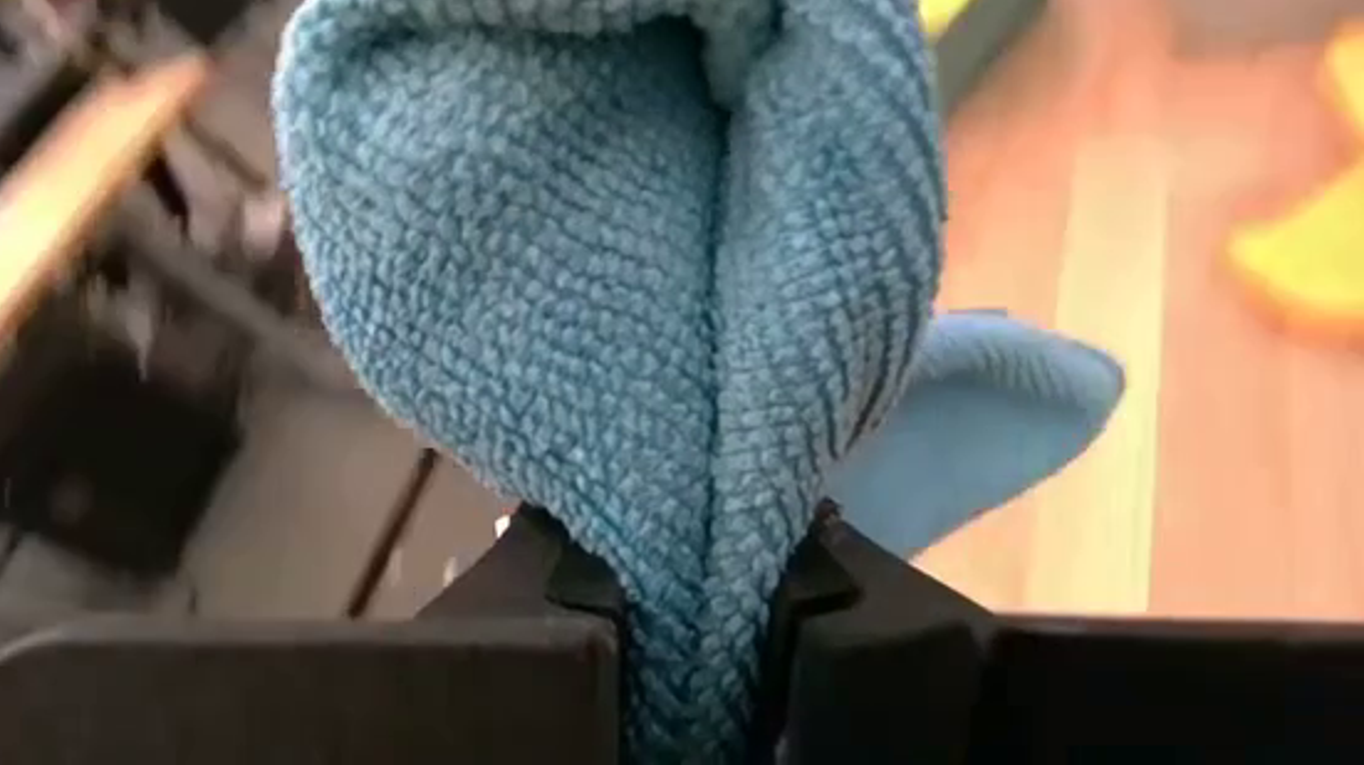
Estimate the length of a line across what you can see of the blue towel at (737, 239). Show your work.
Physical span ≈ 5.9 cm
Opposite edges: (385, 406), (936, 145)
Span in the image = √((936 − 385)² + (406 − 145)²) = 610 px
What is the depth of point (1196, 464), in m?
0.36
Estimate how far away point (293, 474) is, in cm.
211.9
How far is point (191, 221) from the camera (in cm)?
272.5
